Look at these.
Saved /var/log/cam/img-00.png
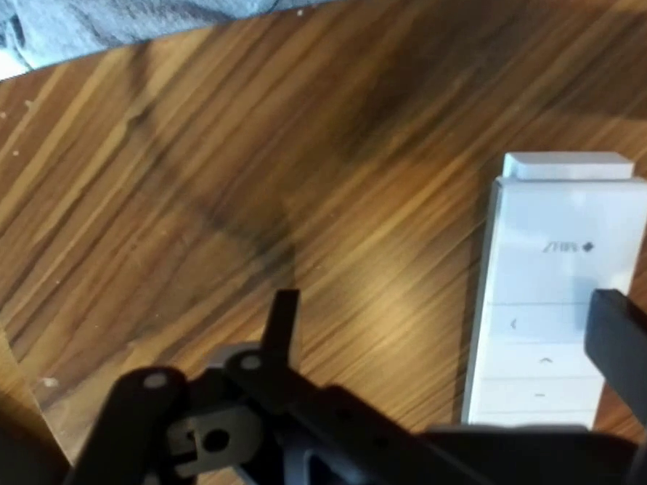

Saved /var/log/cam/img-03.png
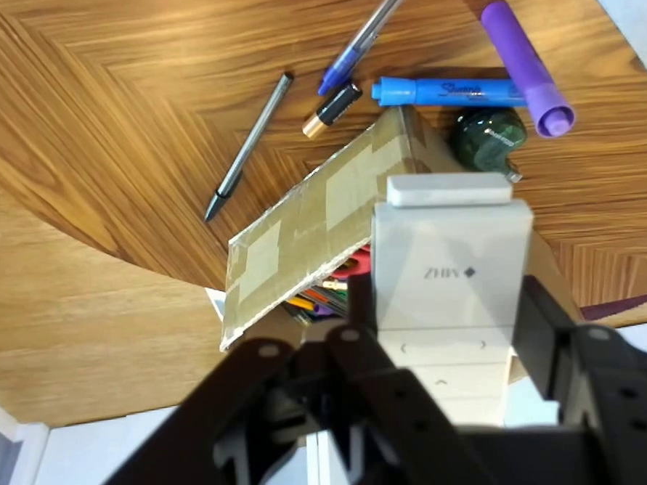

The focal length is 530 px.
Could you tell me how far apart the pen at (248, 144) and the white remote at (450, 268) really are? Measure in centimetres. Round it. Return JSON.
{"result_cm": 26}
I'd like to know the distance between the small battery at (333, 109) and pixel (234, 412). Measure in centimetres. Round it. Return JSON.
{"result_cm": 28}
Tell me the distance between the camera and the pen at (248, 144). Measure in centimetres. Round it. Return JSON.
{"result_cm": 38}
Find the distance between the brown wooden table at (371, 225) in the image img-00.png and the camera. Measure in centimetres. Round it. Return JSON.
{"result_cm": 17}
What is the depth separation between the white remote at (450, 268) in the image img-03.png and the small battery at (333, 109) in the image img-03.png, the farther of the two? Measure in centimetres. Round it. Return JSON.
{"result_cm": 20}
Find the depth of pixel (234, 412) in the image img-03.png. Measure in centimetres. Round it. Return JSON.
{"result_cm": 10}
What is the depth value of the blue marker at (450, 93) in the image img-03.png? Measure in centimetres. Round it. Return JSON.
{"result_cm": 34}
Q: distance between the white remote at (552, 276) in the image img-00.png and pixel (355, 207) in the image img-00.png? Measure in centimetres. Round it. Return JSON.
{"result_cm": 6}
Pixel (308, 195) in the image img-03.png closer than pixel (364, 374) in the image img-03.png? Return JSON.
{"result": false}
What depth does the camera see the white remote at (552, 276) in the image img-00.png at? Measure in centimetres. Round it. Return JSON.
{"result_cm": 16}
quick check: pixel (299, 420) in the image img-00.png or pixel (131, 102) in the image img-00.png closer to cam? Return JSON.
{"result": "pixel (299, 420) in the image img-00.png"}
